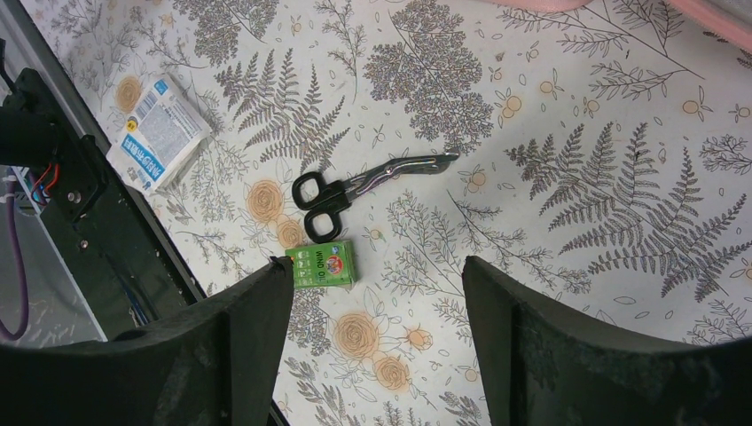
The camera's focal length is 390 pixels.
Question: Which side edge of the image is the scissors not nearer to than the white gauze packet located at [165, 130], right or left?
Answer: left

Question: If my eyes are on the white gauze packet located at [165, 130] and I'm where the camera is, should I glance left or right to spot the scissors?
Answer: right

